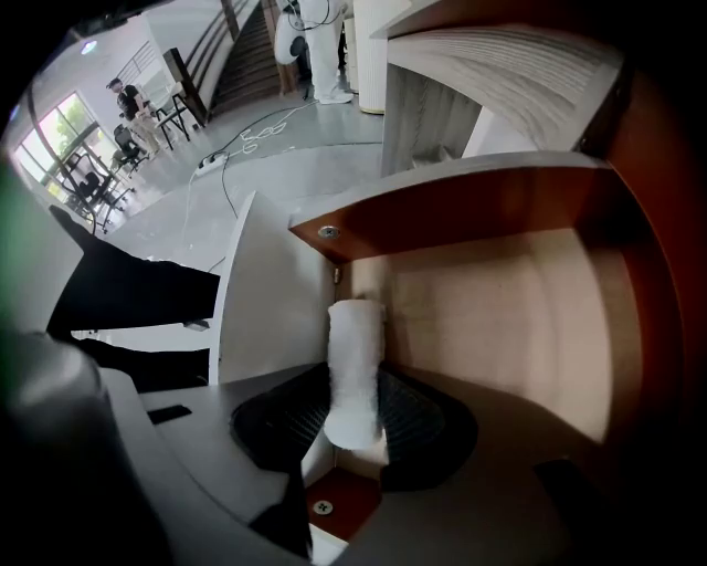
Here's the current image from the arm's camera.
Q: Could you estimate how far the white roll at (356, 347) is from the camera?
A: Roughly 101 mm from the viewpoint.
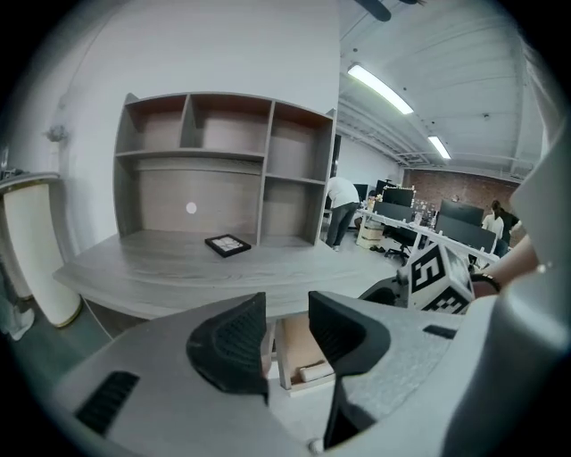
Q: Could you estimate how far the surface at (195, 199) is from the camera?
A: Roughly 527 mm from the viewpoint.
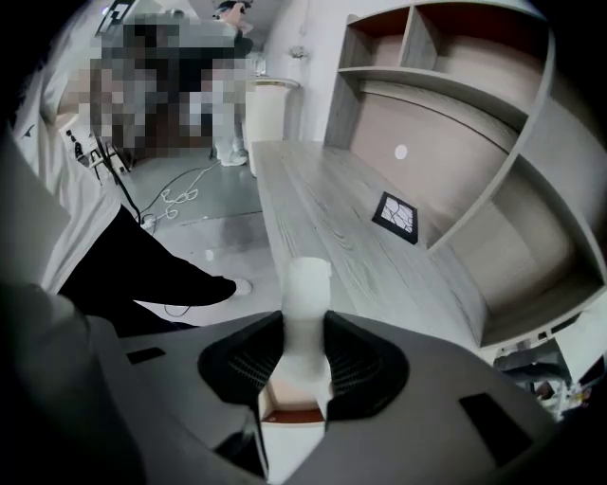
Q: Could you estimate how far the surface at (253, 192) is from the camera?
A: Roughly 1007 mm from the viewpoint.
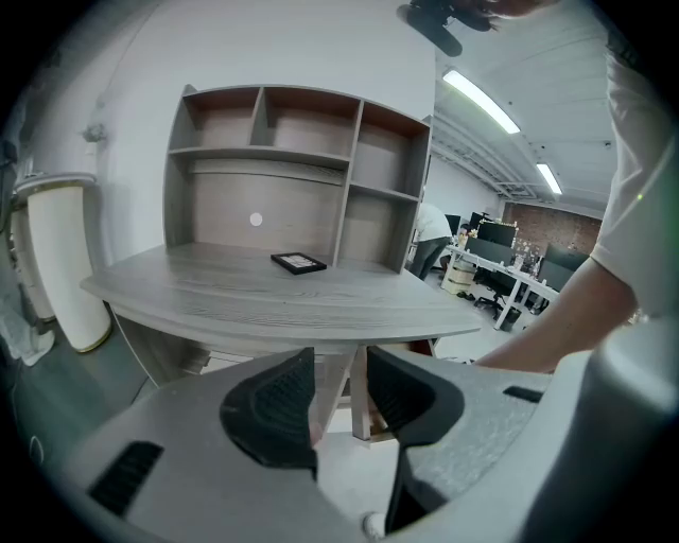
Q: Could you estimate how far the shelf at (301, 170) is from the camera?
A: Roughly 509 mm from the viewpoint.
